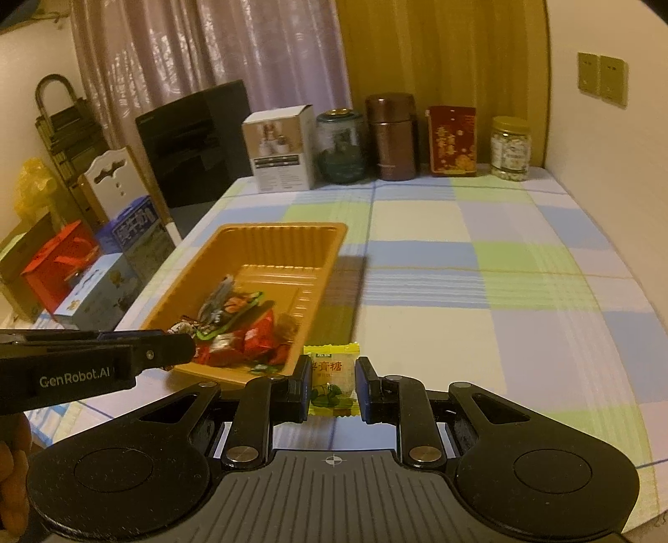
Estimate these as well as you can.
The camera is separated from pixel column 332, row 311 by 40 centimetres.
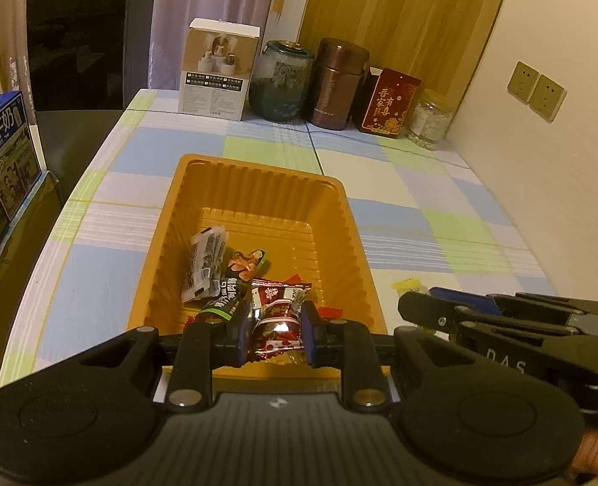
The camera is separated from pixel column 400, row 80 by 61 centimetres.
